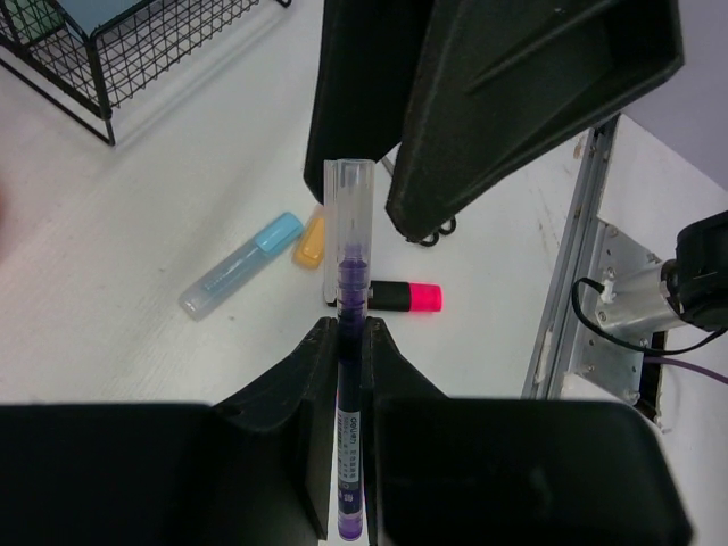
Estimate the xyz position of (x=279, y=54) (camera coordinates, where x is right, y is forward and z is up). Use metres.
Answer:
(-0.087, 0.439, 0.223)

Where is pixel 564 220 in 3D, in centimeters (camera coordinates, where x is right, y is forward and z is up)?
(23.2, 52.0, 6.9)

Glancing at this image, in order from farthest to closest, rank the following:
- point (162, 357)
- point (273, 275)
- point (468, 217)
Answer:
point (468, 217)
point (273, 275)
point (162, 357)

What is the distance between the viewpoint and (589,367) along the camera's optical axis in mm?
450

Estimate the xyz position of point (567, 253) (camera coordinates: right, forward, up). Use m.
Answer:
(0.228, 0.504, 0.029)

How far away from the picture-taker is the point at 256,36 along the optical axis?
0.435 meters

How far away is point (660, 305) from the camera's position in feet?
1.380

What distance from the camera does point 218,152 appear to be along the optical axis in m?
0.383

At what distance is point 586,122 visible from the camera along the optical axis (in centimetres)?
10.8

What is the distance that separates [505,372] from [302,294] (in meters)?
0.208

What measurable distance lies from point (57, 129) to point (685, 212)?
0.720m

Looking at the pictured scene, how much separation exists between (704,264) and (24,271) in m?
0.524

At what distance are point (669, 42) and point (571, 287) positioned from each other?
413mm

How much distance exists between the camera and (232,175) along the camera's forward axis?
38.1 cm

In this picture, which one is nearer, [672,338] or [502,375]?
[502,375]

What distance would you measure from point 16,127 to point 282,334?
0.252 metres

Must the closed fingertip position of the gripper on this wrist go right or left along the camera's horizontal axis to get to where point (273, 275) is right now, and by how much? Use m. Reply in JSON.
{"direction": "left", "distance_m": 0.071}

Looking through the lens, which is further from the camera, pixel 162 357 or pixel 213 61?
pixel 213 61

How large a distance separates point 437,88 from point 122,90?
14.56 inches

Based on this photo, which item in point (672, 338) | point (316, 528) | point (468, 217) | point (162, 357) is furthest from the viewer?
point (672, 338)

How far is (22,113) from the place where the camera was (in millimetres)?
334

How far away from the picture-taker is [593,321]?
46.3cm

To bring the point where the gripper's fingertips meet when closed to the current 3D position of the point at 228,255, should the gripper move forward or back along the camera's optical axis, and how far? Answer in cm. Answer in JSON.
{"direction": "forward", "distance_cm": 21.0}

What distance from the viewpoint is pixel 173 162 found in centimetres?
36.6

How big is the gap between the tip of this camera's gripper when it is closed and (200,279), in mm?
231

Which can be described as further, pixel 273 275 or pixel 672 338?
pixel 672 338

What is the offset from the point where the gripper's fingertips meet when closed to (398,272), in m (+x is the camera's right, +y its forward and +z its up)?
(0.035, 0.264, 0.022)
